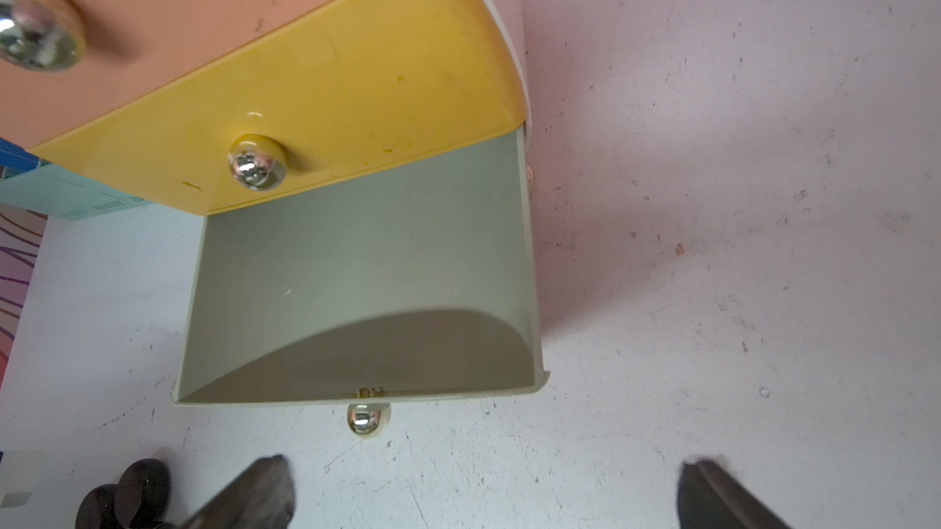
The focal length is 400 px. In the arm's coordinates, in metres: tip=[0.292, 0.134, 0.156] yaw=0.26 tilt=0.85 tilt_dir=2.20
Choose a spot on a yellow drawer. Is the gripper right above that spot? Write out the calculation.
Yellow drawer: at (386, 81)
Spot straight below the gripper: (595, 432)
Offset right in the picture ≈ -0.043 m
Offset up in the picture ≈ 0.119 m
Picture right, in the arm's axes = (cos(yaw), sin(yaw)) = (cos(0.26), sin(0.26)) = (0.966, 0.257)
Picture up, in the arm's axes = (-sin(yaw), cos(yaw)) = (-0.257, 0.966)
Move = offset right * picture right + offset up * picture up = -0.043 * (0.966, 0.257) + 0.119 * (-0.257, 0.966) = (-0.072, 0.104) m
Goal = tip + move = (0.292, 0.134) + (-0.072, 0.104) = (0.220, 0.238) m
Distance to move = sqrt((-0.072)^2 + 0.104^2) = 0.126 m
Lined up (within 0.02 m)? 0.126 >= 0.02, so no
